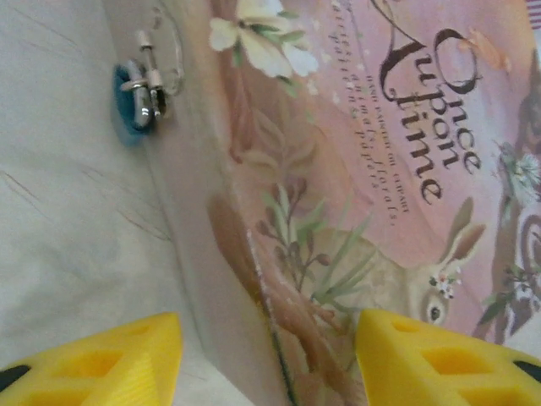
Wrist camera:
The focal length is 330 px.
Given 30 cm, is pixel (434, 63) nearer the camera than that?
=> yes
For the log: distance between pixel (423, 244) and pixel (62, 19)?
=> 16.8 cm
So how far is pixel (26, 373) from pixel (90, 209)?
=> 8.4 cm
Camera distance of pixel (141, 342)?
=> 7.3 cm
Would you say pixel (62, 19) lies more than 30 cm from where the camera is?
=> no
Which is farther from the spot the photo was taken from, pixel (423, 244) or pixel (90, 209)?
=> pixel (90, 209)
